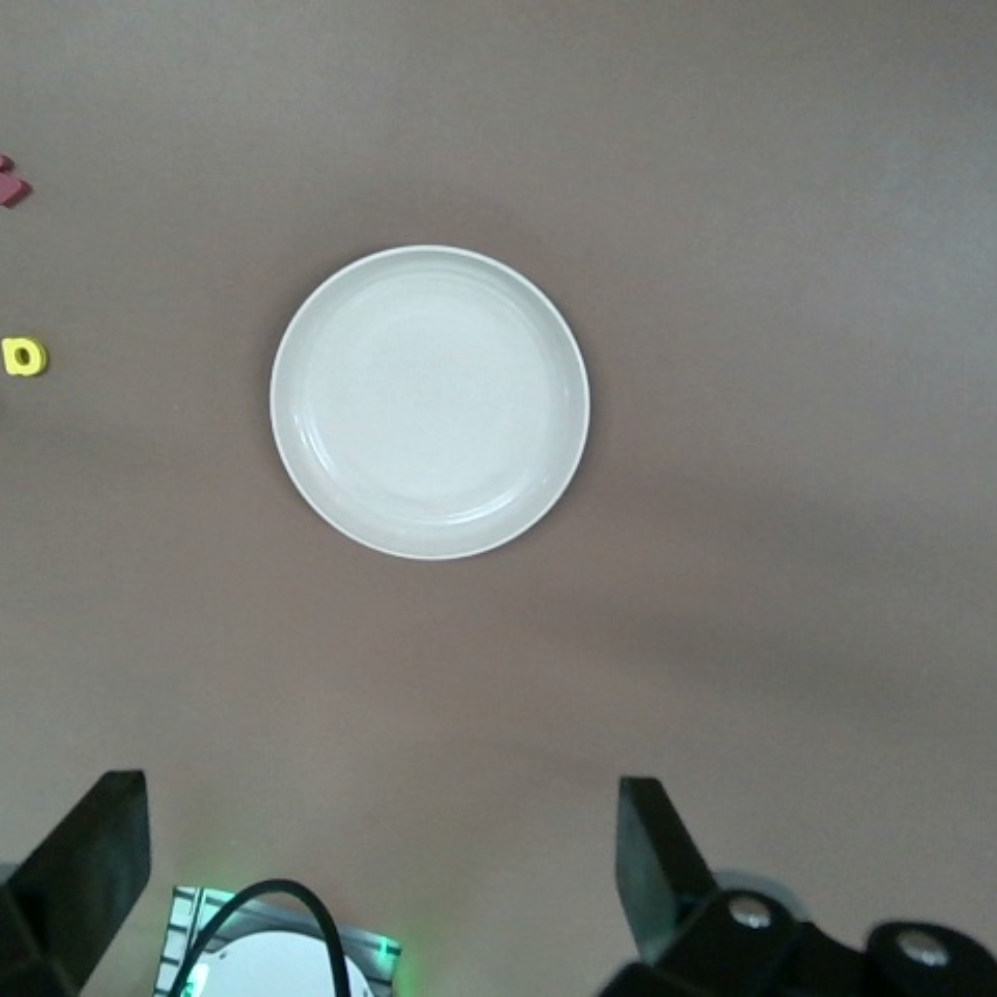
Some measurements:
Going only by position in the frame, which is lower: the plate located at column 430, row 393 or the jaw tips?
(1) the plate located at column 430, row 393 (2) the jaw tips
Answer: 2
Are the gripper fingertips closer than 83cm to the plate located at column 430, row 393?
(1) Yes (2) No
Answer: 1
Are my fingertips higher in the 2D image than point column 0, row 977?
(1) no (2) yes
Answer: 2
